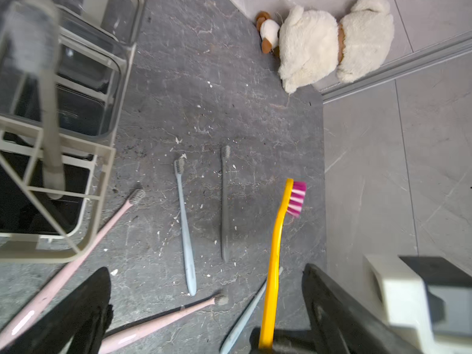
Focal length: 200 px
end effector tip to the grey toothbrush seen at (x=50, y=117) distance - 113 millimeters.
